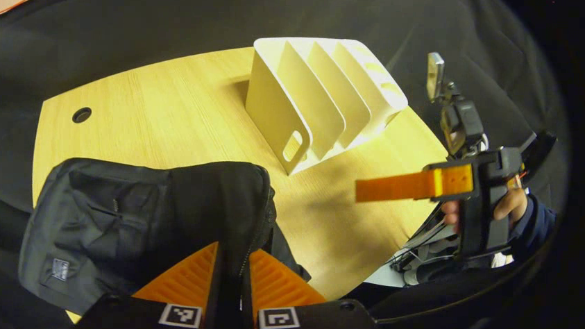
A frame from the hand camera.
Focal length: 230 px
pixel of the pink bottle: Not found.
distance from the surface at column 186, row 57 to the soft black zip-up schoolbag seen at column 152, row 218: 22.7 inches.
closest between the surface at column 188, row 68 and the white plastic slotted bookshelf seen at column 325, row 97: The white plastic slotted bookshelf seen at column 325, row 97.
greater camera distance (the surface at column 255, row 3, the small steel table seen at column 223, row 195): Not in this picture.
